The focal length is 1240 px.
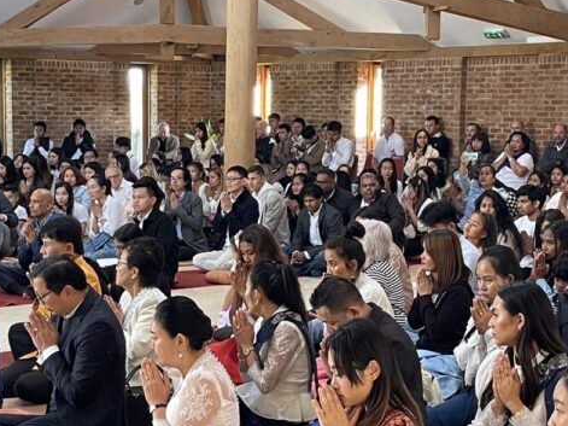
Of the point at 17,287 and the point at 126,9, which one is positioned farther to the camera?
the point at 126,9

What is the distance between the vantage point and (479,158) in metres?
16.0

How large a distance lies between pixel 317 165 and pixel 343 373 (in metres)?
13.7

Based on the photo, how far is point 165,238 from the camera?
9.13 meters

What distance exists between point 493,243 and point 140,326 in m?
2.73

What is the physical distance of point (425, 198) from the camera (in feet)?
43.7

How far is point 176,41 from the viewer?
50.7 feet

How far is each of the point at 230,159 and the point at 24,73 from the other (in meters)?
8.73

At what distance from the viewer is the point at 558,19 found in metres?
15.3

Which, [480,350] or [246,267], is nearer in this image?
[480,350]

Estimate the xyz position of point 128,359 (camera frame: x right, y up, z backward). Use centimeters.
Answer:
(-75, -71, -596)

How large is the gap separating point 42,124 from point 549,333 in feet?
49.0

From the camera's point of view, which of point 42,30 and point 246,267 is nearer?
point 246,267

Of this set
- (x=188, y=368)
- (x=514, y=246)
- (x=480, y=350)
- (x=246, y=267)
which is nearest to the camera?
(x=188, y=368)

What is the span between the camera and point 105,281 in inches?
277

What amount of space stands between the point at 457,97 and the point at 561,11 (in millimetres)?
2444

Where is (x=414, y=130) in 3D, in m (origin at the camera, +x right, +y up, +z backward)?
(1.92, 1.21, -18.33)

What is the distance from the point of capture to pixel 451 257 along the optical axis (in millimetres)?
6170

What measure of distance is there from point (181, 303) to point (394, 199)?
7.39 meters

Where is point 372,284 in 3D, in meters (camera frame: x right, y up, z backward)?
(0.44, -0.35, -6.14)

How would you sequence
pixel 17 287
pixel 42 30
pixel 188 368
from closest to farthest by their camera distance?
1. pixel 188 368
2. pixel 17 287
3. pixel 42 30

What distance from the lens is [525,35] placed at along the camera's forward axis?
16751 millimetres

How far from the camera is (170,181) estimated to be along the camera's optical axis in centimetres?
1271
